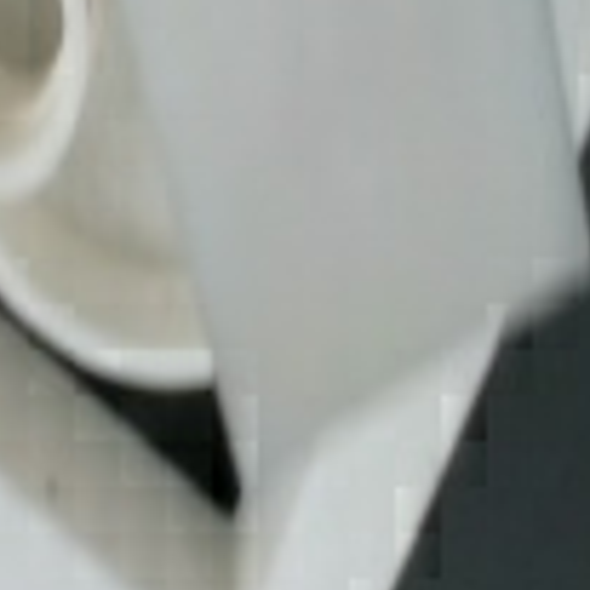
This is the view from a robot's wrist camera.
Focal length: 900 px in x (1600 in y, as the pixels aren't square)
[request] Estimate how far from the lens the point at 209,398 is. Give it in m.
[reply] 0.192
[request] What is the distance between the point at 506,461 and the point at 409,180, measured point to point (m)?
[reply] 0.122
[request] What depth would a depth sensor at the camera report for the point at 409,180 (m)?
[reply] 0.085
